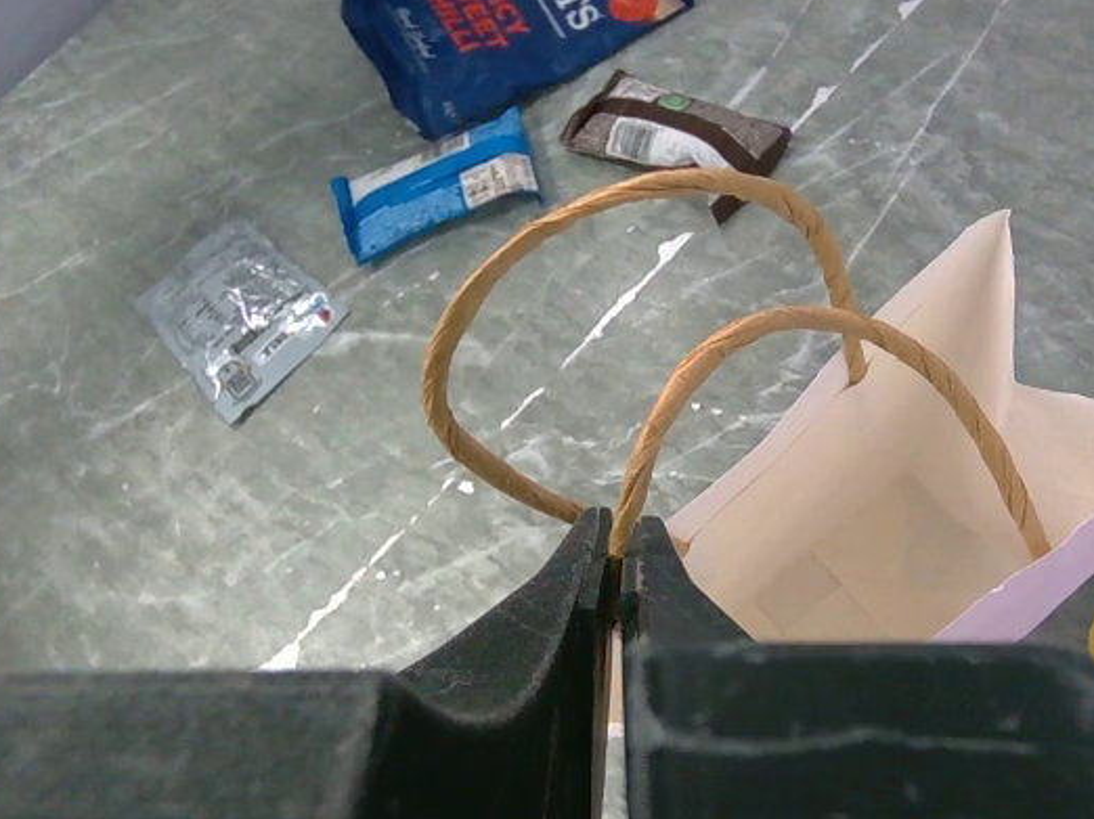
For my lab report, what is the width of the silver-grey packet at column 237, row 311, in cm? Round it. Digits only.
9
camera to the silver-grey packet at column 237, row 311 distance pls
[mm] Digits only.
474
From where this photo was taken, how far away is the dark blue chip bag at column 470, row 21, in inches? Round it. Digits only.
19
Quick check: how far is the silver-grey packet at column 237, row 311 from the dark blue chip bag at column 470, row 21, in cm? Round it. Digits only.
22
